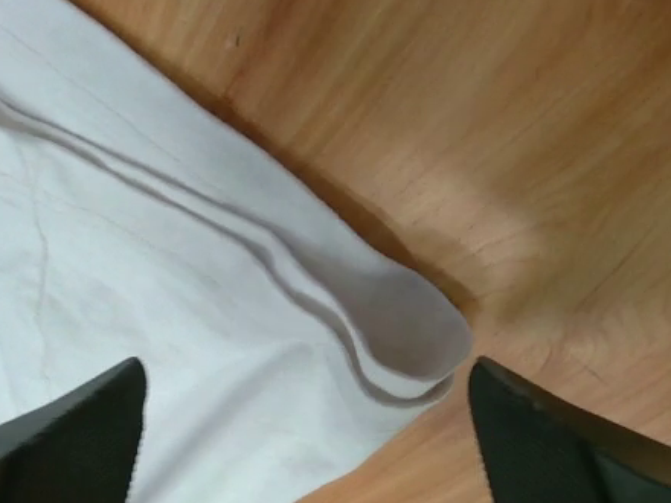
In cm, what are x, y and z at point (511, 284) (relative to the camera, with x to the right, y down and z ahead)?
(4.3, 0.8, 14.6)

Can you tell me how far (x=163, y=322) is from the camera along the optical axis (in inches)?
7.94

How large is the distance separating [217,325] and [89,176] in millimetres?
60

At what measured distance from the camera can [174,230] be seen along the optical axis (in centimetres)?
17.5

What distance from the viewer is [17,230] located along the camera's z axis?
0.206 metres

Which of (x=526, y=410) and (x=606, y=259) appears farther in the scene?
(x=606, y=259)

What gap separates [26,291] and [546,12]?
0.207m

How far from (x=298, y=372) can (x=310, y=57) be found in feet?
0.328

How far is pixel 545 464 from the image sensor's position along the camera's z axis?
0.101 metres

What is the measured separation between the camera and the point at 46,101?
16.8 cm

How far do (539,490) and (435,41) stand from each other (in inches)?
3.43

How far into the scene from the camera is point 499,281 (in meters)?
0.147

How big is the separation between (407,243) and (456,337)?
0.029 m

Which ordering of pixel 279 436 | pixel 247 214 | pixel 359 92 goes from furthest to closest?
pixel 279 436 > pixel 247 214 > pixel 359 92

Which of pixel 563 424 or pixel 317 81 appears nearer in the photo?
pixel 563 424

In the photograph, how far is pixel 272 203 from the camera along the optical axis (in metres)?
0.159

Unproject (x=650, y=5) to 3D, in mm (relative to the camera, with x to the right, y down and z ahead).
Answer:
(53, -41, 103)

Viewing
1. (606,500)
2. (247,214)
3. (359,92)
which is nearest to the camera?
(606,500)

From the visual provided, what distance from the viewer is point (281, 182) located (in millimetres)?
153

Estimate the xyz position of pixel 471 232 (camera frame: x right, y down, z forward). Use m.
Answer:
(0.032, -0.004, 0.142)

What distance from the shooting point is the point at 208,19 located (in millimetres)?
135

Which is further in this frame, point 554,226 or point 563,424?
point 554,226

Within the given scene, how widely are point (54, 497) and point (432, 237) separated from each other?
0.324 feet
